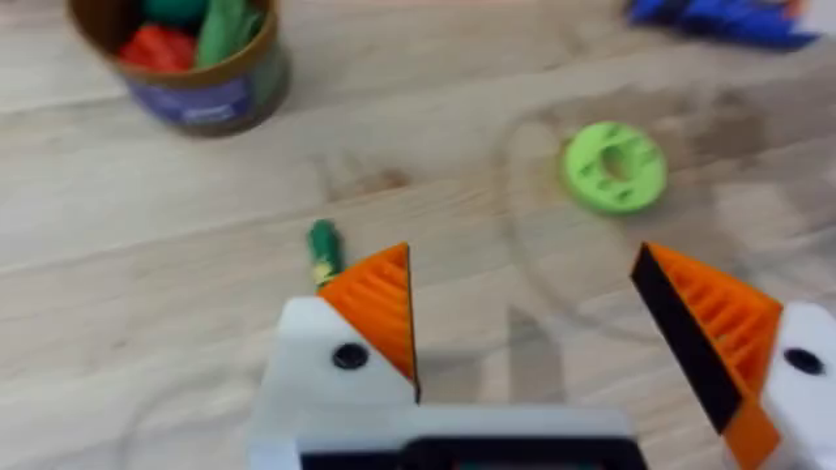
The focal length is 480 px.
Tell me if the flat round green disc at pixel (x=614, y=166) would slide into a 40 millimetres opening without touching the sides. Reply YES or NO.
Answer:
NO
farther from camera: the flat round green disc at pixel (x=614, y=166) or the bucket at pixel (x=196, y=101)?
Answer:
The flat round green disc
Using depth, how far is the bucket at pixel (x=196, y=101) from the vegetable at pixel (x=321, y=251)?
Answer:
141 millimetres
